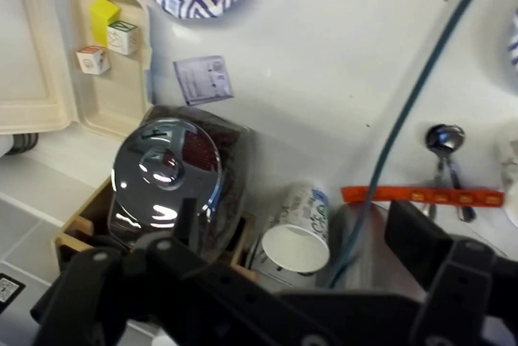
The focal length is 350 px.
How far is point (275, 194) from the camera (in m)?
0.576
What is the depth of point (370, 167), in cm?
48.4
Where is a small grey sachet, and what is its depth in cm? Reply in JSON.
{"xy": [203, 80], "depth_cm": 49.0}
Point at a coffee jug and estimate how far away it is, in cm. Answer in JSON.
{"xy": [166, 165], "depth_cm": 41.0}
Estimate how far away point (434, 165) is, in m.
0.447
